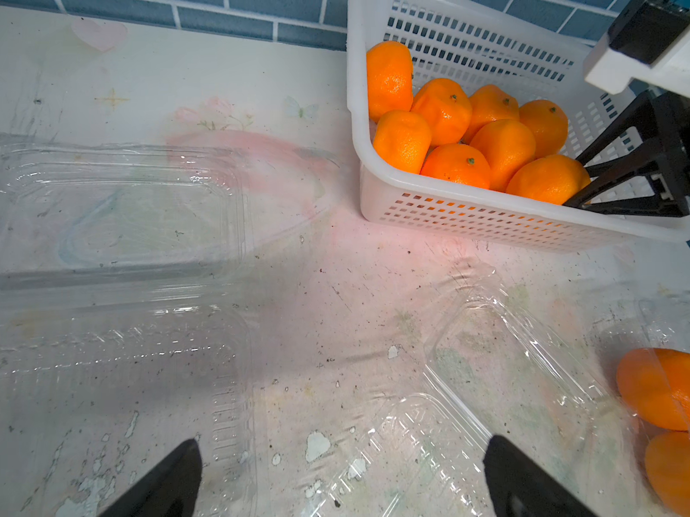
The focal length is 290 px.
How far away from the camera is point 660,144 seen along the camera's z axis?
0.224m

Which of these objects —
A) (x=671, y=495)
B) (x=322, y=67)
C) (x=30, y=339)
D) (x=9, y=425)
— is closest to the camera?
(x=9, y=425)

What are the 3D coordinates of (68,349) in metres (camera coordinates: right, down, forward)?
(-0.203, 0.063, 0.208)

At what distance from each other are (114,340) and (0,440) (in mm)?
80

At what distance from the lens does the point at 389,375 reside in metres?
0.258

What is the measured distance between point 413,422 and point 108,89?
1.406 ft

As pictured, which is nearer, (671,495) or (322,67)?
(671,495)

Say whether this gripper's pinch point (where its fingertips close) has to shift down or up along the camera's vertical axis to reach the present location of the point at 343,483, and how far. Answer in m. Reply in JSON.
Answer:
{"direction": "down", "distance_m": 0.107}

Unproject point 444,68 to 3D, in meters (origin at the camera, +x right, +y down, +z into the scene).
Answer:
(0.131, -0.232, 0.397)

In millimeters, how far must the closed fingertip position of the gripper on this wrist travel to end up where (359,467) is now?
166

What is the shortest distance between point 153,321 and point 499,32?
48.5cm

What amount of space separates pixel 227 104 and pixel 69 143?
151 millimetres

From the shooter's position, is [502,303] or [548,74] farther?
[548,74]

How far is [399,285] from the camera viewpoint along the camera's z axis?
0.975 ft

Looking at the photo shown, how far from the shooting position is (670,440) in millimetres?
267

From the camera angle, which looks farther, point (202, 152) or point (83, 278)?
point (202, 152)

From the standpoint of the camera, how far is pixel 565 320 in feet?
1.098

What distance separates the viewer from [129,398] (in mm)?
205

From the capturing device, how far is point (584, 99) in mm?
400

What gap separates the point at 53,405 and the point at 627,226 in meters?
0.477

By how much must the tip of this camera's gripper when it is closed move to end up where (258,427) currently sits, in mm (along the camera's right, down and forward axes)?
(-66, 67, 125)

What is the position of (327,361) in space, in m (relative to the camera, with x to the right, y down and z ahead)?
(-0.016, 0.086, 0.250)

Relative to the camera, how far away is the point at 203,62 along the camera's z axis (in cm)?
35.3

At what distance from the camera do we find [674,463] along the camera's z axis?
10.06 inches

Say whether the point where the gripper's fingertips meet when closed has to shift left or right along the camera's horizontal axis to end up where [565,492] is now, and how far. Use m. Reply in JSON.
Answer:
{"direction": "right", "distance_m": 0.053}

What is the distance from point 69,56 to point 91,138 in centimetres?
10.6

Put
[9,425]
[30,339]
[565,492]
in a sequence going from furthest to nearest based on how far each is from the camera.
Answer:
[30,339] > [9,425] > [565,492]
